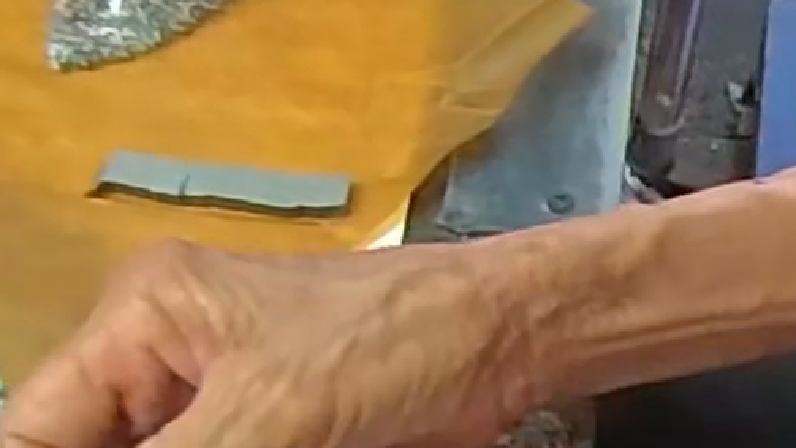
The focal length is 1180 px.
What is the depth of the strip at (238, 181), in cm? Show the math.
Edge pixels: (98, 172), (351, 200)
Actual span ≈ 7.4 cm
Span in the image = √((351 - 98)² + (200 - 172)²) = 255 px
Depth = focal length · actual span / span in the image = 1180 · 7.4 / 255 = 34.2 cm
